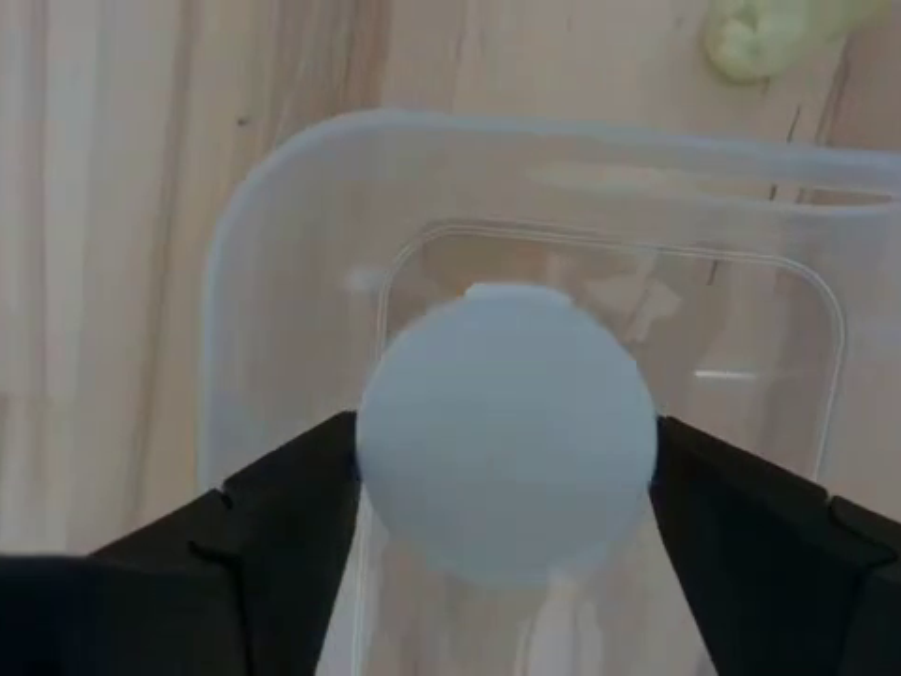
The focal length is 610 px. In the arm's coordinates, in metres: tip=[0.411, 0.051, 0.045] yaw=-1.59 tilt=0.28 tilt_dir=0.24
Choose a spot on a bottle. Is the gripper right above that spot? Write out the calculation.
Bottle: pixel (509, 457)
Where the gripper would land: (517, 450)
Error right in the image ≈ -0.001 m
Error up in the image ≈ 0.004 m
Image right, in the arm's axes = (cos(yaw), sin(yaw)) = (cos(-1.59), sin(-1.59)) = (-0.019, -1.000)
Image up, in the arm's axes = (-sin(yaw), cos(yaw)) = (1.000, -0.019)
Move = error right × image right + error up × image up = -0.001 × (-0.019, -1.000) + 0.004 × (1.000, -0.019) = (0.004, 0.001) m
Target = tip + move = (0.411, 0.051) + (0.004, 0.001) = (0.415, 0.052) m
Distance to move = √(0.004² + 0.001²) = 0.004 m
Lined up (within 0.02 m)? 0.004 < 0.02, so yes
